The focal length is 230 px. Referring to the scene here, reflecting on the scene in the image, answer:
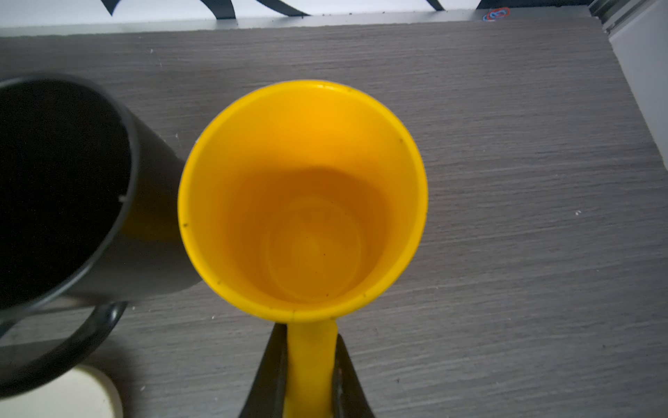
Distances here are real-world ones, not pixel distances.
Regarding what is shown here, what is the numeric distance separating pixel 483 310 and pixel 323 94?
0.179 m

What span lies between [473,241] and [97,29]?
395mm

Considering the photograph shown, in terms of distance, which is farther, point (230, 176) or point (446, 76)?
point (446, 76)

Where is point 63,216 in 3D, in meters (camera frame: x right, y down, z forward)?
(-0.138, 0.002, 0.126)

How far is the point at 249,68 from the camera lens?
21.1 cm

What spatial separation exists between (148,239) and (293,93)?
0.246 ft

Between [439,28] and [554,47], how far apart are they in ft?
0.377

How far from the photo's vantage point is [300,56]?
8.54 inches

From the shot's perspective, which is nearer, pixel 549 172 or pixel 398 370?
pixel 398 370

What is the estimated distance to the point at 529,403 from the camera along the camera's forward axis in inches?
6.11

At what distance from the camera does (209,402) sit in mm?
147

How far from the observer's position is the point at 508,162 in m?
0.199

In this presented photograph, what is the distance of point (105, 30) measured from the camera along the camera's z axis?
0.762 feet

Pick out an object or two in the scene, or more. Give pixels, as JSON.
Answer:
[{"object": "yellow mug", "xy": [303, 202]}]

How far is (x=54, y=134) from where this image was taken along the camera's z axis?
10.5 cm

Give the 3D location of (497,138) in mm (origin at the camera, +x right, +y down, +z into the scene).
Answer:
(157, -60, 204)

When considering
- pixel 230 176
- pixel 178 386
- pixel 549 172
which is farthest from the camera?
pixel 549 172

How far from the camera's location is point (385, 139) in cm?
8.4
